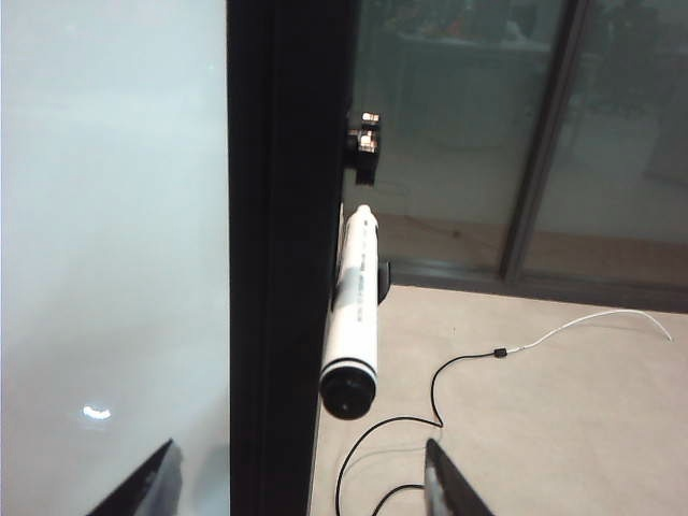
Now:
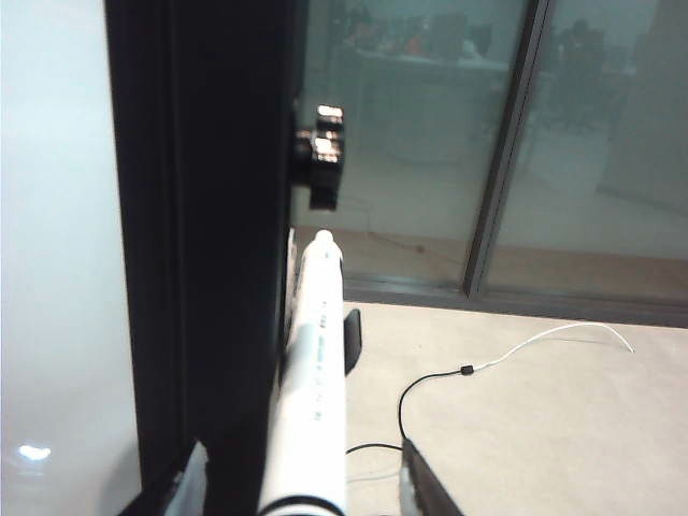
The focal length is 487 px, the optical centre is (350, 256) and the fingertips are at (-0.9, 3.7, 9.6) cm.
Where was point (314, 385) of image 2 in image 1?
[356, 303]
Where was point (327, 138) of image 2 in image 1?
[368, 135]
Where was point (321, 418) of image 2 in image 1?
[361, 321]
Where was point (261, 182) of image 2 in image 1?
[325, 163]
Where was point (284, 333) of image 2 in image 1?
[335, 273]
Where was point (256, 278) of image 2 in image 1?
[318, 230]
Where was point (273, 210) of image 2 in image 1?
[331, 183]
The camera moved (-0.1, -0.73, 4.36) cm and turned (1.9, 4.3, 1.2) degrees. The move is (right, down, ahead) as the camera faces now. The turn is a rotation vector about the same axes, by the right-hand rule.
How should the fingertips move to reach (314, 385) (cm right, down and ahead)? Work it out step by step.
In image 1: (356, 303)
Lens distortion: small
Corrected for the turn = (356, 303) rotated by (-1.9, -4.3, -1.2) degrees = (321, 320)
Disparity in y = 320 - 385 = -65 px
Pixels from centre = 320 - 256 = 64 px
Depth = (focal length * move down - pixels from centre * move ahead) / disparity = (487 * (-0.73) - 64 * 4.36) / (-65) = (-355.51 - 279.04) / (-65) = -634.55 / (-65) = 9.8 cm
Right of the camera = (x - centre x) * depth / focal length = (314 - 350) * 9.8 / 487 = -0.7 cm
Down from the camera = (y - centre y) * depth / focal length = (385 - 256) * 9.8 / 487 = 2.6 cm
Offset = (right, down, depth) - fingertips = (-0.7, 2.6, 9.8) - (-0.9, 3.7, 9.6) = (0.2, -1.1, 0.2) cm
Between the fingers? maybe
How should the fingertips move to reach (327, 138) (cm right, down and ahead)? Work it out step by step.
In image 1: (368, 135)
Lens distortion: small, but the shift is too small to rely on once the turn is undone
Depth by eye: about 10.3 cm
Right of the camera = (x - centre x) * depth / focal length = (327 - 350) * 10.3 / 487 = -0.5 cm
Down from the camera = (y - centre y) * depth / focal length = (138 - 256) * 10.3 / 487 = -2.5 cm
Offset = (right, down, depth) - fingertips = (-0.5, -2.5, 10.3) - (-0.9, 3.7, 9.6) = (0.4, -6.2, 0.7) cm
Between the fingers? no
